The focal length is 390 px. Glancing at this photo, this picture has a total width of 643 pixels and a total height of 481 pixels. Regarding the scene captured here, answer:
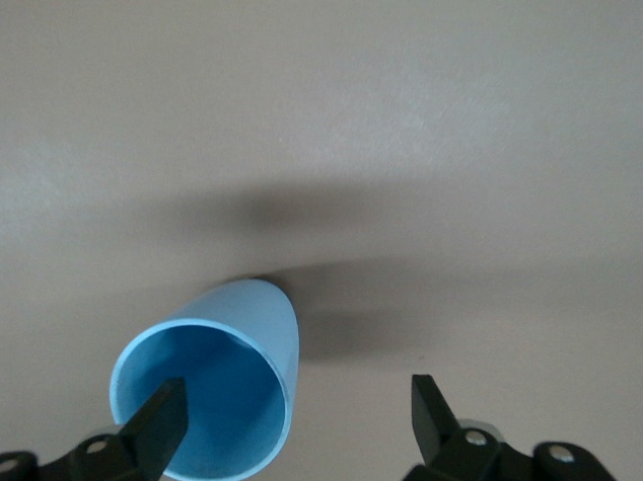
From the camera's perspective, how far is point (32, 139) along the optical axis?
26.1 centimetres

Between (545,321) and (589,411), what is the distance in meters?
0.075

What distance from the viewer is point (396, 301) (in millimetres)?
265

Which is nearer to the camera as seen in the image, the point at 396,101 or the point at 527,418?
the point at 396,101

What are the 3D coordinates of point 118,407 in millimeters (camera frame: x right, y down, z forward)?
(-91, 75, 174)

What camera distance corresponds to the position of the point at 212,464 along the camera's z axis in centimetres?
18.1

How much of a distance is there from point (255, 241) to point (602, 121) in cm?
23.1

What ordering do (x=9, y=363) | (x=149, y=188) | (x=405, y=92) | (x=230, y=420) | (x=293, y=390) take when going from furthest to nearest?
(x=9, y=363) > (x=149, y=188) > (x=405, y=92) > (x=230, y=420) > (x=293, y=390)

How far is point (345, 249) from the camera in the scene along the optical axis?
0.856 feet

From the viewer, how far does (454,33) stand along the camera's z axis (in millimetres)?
234

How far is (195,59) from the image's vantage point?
0.246m

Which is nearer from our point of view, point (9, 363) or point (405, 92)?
point (405, 92)

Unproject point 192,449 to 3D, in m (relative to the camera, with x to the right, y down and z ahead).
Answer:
(-0.062, 0.101, 0.189)

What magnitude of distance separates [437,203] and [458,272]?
1.93 inches

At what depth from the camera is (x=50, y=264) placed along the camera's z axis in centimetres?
27.6

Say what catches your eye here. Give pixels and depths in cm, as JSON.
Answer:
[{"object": "cup", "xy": [216, 382], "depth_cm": 24.0}]

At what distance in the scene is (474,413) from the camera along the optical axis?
0.275 metres

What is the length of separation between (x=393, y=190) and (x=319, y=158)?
0.051 m
